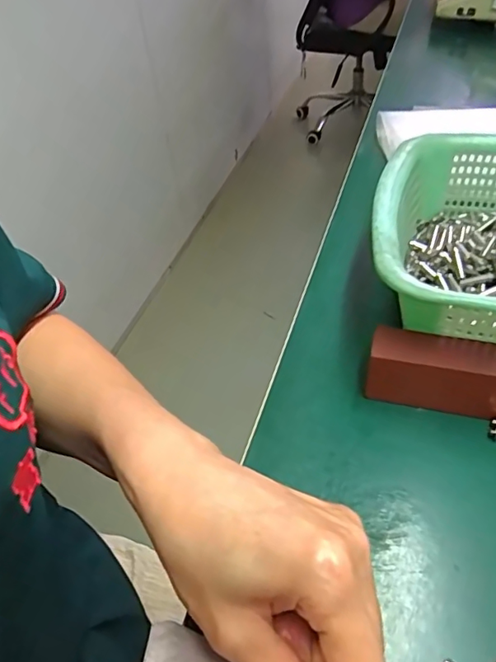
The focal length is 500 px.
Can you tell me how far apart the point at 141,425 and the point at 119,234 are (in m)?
2.075

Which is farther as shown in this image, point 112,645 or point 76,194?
point 76,194

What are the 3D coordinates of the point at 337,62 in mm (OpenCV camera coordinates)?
(399, -1169, 2232)

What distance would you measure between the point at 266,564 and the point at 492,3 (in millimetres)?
1038

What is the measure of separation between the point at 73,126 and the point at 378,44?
134.4cm

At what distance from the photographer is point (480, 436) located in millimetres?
274

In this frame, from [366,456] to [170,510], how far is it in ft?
0.427

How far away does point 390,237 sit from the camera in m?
0.292

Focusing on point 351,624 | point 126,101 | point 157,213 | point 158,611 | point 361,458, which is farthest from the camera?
point 157,213

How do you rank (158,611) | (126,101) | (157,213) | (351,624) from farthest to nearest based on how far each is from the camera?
1. (157,213)
2. (126,101)
3. (158,611)
4. (351,624)

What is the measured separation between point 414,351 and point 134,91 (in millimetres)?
1841

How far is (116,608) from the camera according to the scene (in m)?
0.346

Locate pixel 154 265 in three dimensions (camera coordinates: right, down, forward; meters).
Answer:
(-0.391, -0.271, 2.213)

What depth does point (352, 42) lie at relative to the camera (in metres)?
2.284

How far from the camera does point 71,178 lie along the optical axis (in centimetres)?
211.0

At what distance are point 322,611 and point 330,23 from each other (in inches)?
101.40

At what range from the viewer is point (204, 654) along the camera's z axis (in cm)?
20.2

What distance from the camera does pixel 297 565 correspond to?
16.3 centimetres

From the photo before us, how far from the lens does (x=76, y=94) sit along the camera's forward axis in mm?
1926

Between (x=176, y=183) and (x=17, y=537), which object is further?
(x=176, y=183)

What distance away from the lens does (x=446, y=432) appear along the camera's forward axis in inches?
10.99

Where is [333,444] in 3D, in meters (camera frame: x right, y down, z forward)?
(0.049, 0.065, 0.281)
